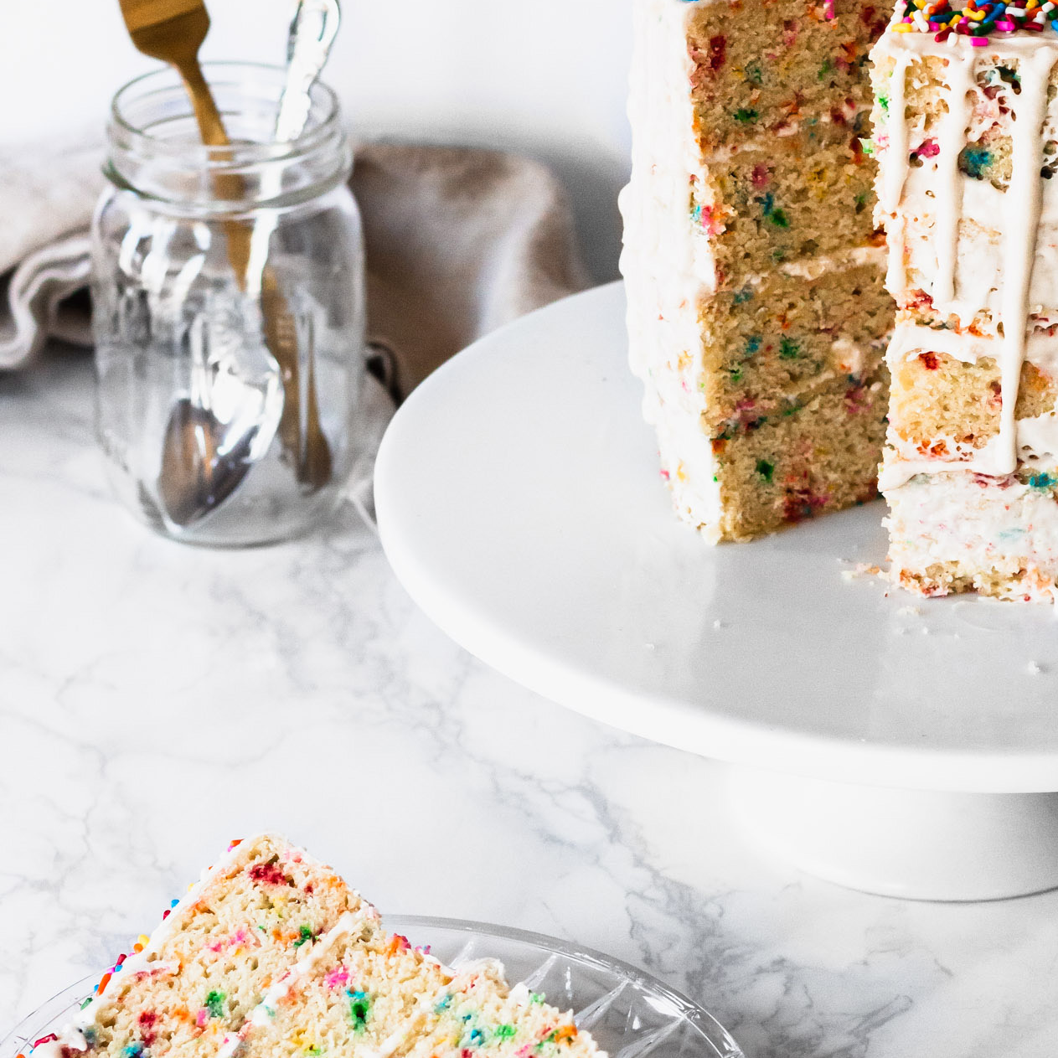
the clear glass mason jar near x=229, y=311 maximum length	12.8 cm
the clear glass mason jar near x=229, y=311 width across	7.0 cm
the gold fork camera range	92.5 cm
